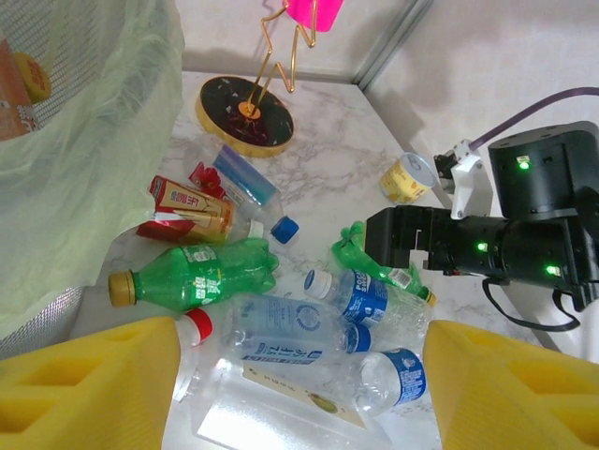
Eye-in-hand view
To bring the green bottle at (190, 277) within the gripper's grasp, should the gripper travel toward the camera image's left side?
yes
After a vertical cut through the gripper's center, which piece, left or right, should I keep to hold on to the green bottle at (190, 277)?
left
